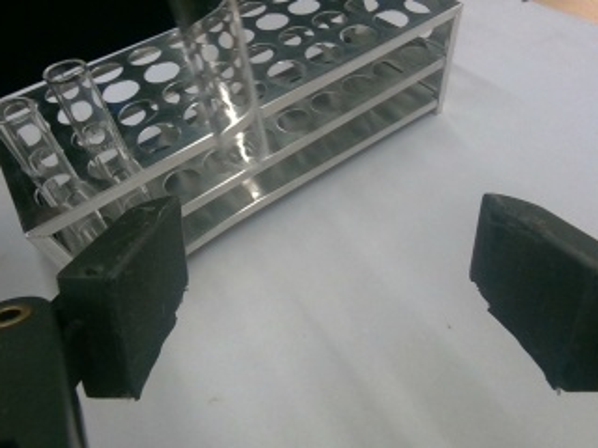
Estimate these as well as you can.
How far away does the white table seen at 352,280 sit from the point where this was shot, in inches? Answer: Roughly 8.2 in.
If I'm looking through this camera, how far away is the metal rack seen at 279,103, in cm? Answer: Roughly 18.9 cm.
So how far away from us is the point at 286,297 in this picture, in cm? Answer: Roughly 20.6 cm.
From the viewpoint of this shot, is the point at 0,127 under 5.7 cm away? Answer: Nope.
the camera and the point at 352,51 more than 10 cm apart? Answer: Yep.
